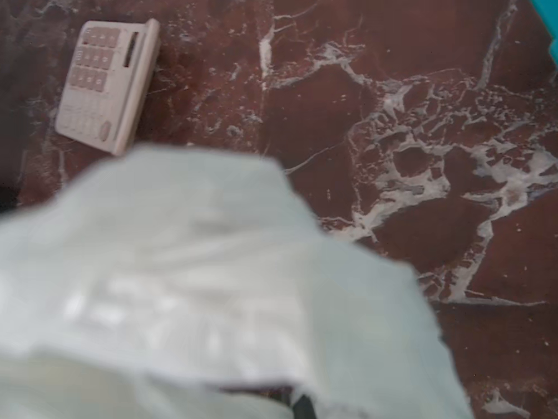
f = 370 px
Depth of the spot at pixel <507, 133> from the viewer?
24.9 centimetres

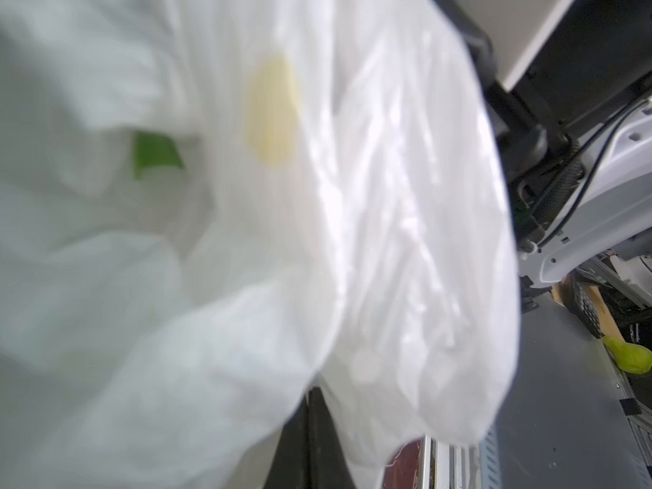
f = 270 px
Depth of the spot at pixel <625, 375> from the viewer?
72.6 centimetres

